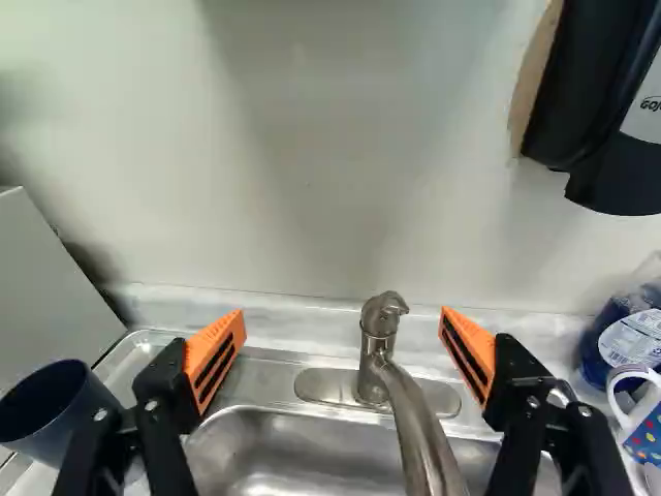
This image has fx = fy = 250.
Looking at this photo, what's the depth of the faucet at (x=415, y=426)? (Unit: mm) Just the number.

177

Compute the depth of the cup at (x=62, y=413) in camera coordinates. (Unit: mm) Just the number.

220

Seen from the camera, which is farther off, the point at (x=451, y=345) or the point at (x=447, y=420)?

point at (x=447, y=420)

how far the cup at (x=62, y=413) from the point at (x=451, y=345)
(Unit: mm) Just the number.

349

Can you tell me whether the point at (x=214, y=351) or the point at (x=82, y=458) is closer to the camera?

point at (x=82, y=458)

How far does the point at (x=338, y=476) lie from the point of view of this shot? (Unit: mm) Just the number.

435

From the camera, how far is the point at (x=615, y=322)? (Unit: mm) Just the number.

313

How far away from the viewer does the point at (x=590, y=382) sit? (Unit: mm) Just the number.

364

